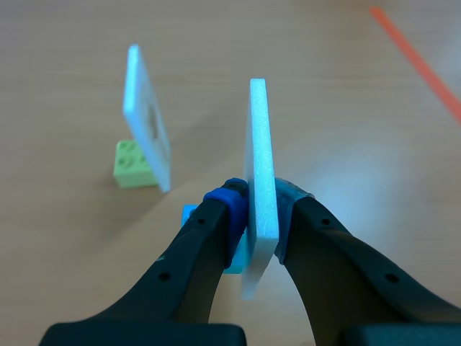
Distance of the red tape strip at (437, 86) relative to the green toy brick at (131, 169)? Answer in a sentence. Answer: From the green toy brick at (131, 169) to the red tape strip at (437, 86) it is 0.335 meters.
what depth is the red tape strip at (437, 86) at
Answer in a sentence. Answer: The z-distance from the camera to the red tape strip at (437, 86) is 0.313 meters.
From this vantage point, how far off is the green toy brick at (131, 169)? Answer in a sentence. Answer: The green toy brick at (131, 169) appears at a camera distance of 0.209 meters.
